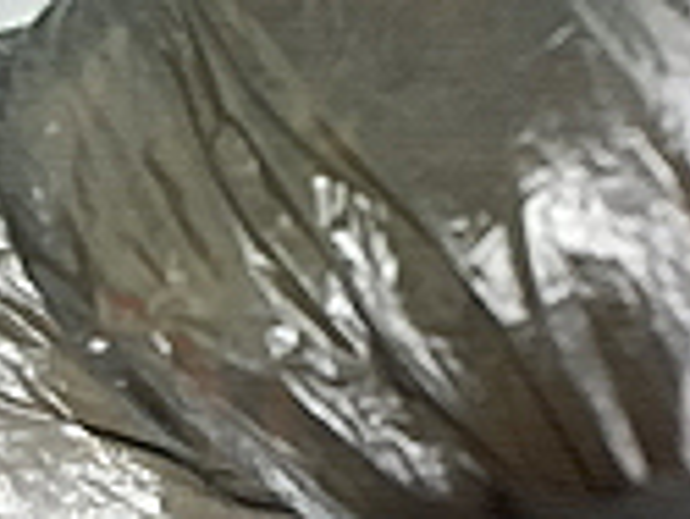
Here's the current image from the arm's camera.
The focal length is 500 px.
nearer the camera, the spot at pixel x=140, y=433 or the spot at pixel x=422, y=411: The spot at pixel x=422, y=411
point-to-point distance the spot at pixel x=427, y=444–the spot at pixel x=140, y=433: 3.5 inches
camera range to the spot at pixel x=427, y=444: 5.2 inches
distance between the spot at pixel x=157, y=494 and the spot at pixel x=422, y=411: 3.6 inches
the spot at pixel x=471, y=289 camera distance: 4.9 inches
camera range to the spot at pixel x=157, y=494: 6.2 inches
the spot at pixel x=339, y=455–the spot at pixel x=471, y=289 distance: 2.2 inches
the spot at pixel x=350, y=317 z distance from camera: 5.2 inches
